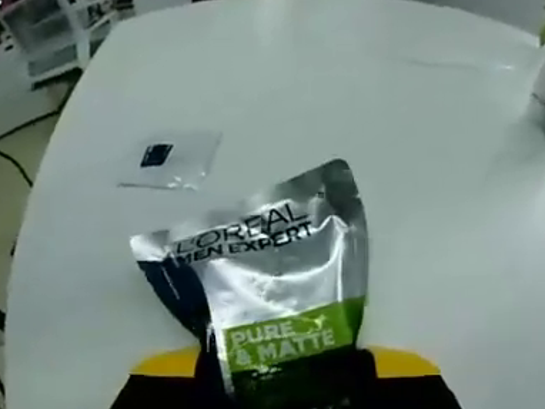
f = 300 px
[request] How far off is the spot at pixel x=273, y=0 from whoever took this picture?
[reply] roughly 63.6 centimeters
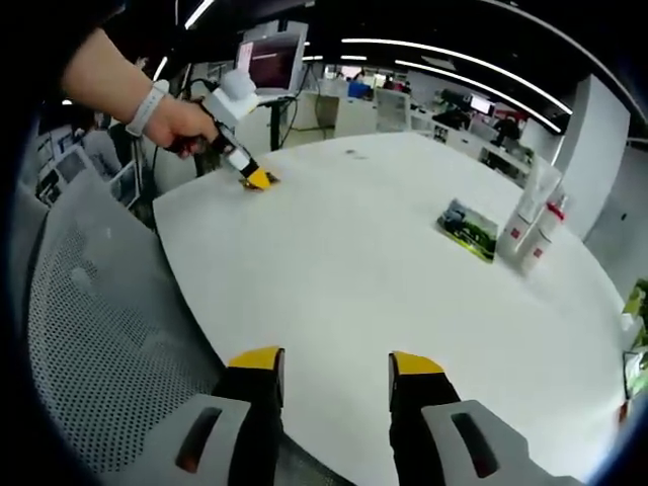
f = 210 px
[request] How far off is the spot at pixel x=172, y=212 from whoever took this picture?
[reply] roughly 26.8 centimeters
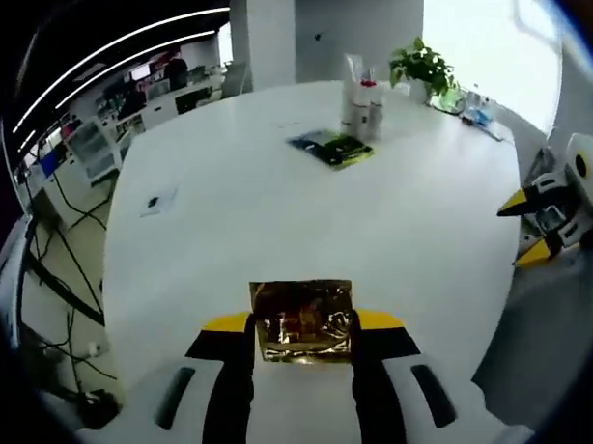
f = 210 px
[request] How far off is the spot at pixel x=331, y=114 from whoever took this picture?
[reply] roughly 53.0 centimeters
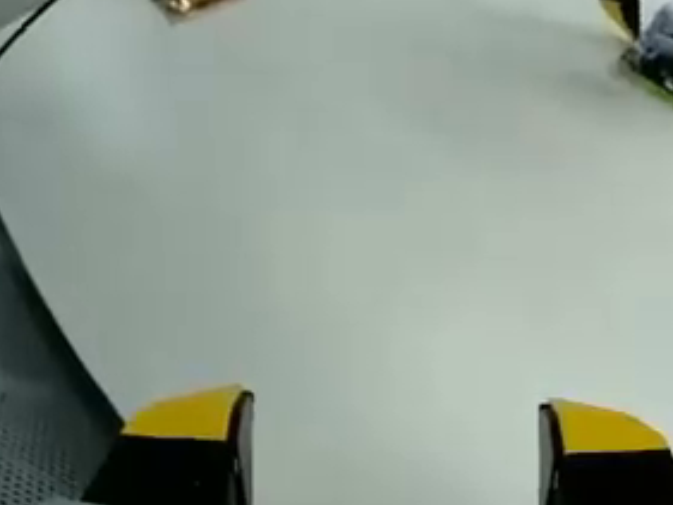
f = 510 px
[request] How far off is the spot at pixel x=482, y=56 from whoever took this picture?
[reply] roughly 28.5 centimeters
